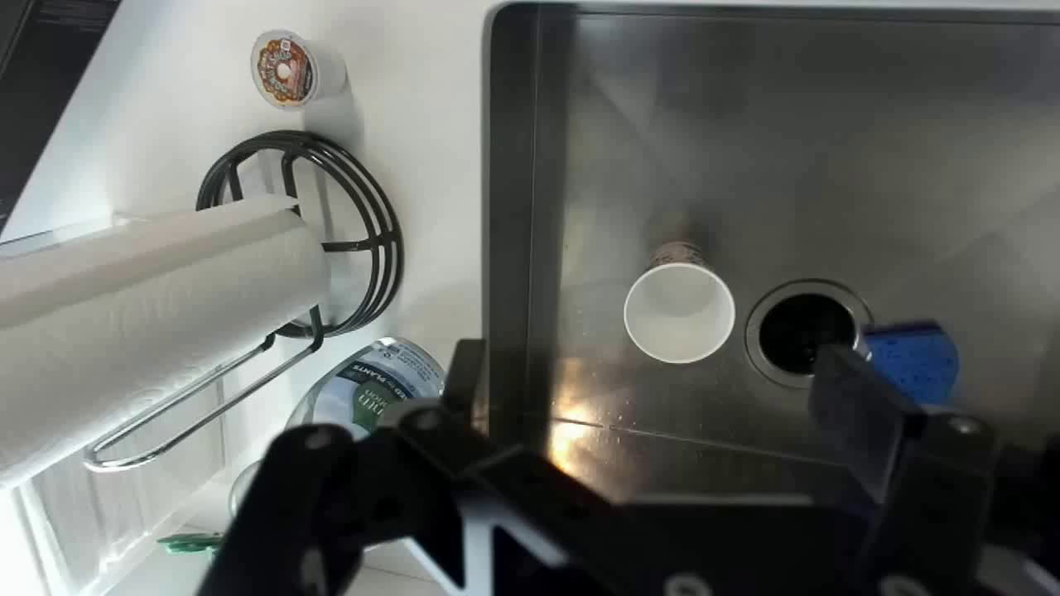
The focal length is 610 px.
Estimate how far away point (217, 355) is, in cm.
34.7
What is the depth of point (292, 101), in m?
0.402
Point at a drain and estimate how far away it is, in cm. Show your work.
Position in the image: (802, 332)
Opposite edges: (751, 361), (859, 299)
Apparent span = sqrt((859 - 751)^2 + (361 - 299)^2) = 125 px
Actual span: about 11.5 cm
Depth = focal length * actual span / apparent span = 610 * 11.5 / 125 = 56.1 cm
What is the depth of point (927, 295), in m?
0.551
